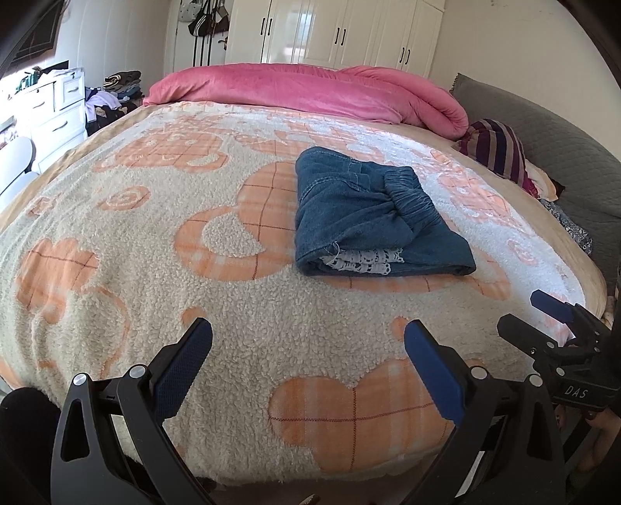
Input: I wonder if the surface at (x=186, y=378) is further away from the camera than the surface at (x=204, y=204). Format: JSON
Output: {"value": false}
Input: please estimate depth for the surface at (x=346, y=112)
Answer in inches. Format: JSON
Output: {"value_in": 30.7}
Input: does the surface at (x=482, y=294) sit closer to the lens than the surface at (x=392, y=404) does
Format: JSON
Output: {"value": false}
Input: How far is the surface at (x=283, y=375) away from the surface at (x=186, y=378), in inches? Format: JSON
Output: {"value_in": 2.6}
Input: Need depth of the surface at (x=283, y=375) from the camera. Answer in inches. Format: JSON
Output: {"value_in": 5.1}
Input: What is the depth value of the surface at (x=240, y=323), in inches? Format: JSON
Output: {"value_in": 5.8}
